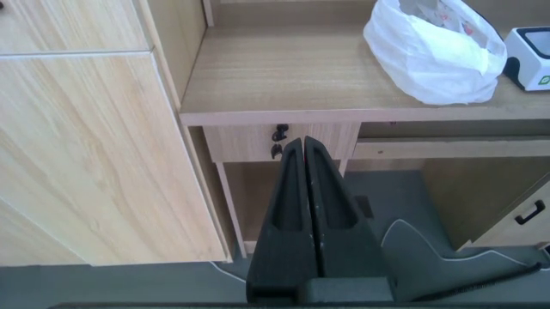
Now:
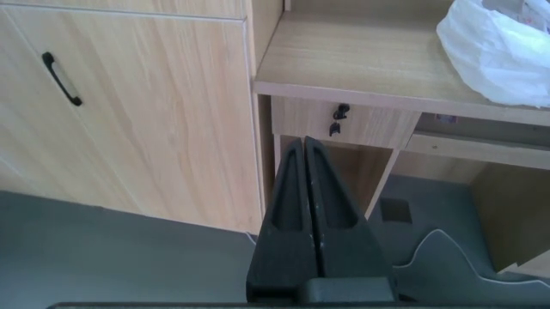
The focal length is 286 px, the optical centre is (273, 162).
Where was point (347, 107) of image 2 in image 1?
[285, 127]
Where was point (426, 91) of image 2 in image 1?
[362, 100]
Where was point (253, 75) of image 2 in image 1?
[178, 106]
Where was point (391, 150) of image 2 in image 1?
[339, 161]
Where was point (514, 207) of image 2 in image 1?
[461, 187]
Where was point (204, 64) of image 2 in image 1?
[116, 103]
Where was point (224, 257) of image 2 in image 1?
[190, 292]
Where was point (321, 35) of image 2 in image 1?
[249, 50]
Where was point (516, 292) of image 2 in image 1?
[474, 265]
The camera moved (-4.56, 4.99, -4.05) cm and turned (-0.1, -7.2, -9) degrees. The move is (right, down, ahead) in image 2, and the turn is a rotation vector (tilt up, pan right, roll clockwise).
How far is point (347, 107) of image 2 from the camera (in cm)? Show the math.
Same point in image 1: (285, 127)
Lens distortion: small
Corrected for the turn = (285, 127) rotated by (0.1, 7.2, 9) degrees = (327, 131)
Disparity in y = 131 - 107 = 24 px
Pixels from centre = 131 - 162 = -31 px
Depth = (focal length * move down - pixels from centre * move ahead) / disparity = (286 * 4.99 - (-31) * (-4.05)) / 24 = (1427.14 - 125.55) / 24 = 1301.59 / 24 = 54.2 cm
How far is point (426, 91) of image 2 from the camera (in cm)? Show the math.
Same point in image 1: (362, 100)
Lens distortion: small
Corrected for the turn = (362, 100) rotated by (0.1, 7.2, 9) degrees = (412, 115)
Disparity in y = 115 - 91 = 24 px
Pixels from centre = 115 - 162 = -47 px
Depth = (focal length * move down - pixels from centre * move ahead) / disparity = (286 * 4.99 - (-47) * (-4.05)) / 24 = (1427.14 - 190.35) / 24 = 1236.79 / 24 = 51.5 cm
